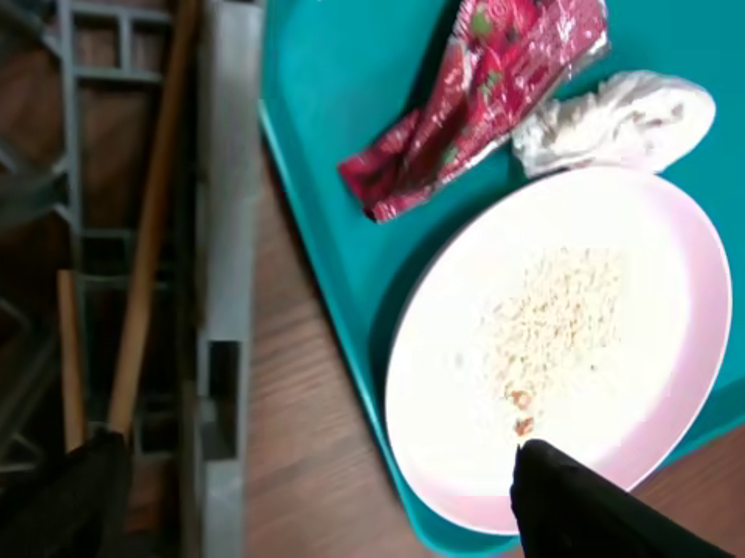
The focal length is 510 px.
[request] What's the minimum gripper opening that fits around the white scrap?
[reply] 3.4 centimetres.
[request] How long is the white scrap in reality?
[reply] 7.9 centimetres.
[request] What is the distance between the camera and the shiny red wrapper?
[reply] 18.1 centimetres.
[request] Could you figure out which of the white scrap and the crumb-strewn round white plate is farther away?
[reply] The crumb-strewn round white plate.
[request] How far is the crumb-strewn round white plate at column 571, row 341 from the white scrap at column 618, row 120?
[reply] 10.7 centimetres.
